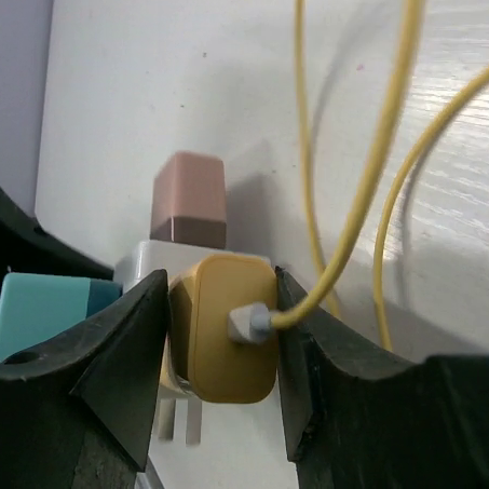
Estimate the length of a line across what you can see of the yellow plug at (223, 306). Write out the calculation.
Actual size ≈ 4.3 cm
Edge pixels: (223, 254), (223, 402)
Apparent size = 402 - 254 = 148 px
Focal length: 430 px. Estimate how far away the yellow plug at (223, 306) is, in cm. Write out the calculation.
Distance = focal length * actual size / apparent size = 430 * 4.3 / 148 = 12.5 cm
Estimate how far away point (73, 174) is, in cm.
50.4
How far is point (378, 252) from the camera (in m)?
0.149
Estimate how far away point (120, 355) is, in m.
0.089
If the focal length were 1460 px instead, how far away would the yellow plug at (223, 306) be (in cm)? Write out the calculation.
Distance = focal length * actual size / apparent size = 1460 * 4.3 / 148 = 42.4 cm
